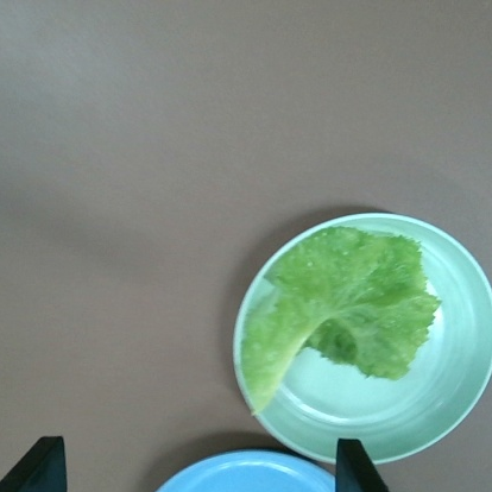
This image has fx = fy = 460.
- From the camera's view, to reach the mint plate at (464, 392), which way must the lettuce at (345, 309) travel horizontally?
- Right
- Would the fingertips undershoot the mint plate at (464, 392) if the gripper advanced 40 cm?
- Nope
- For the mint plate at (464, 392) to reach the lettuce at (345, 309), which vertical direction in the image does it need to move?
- Up
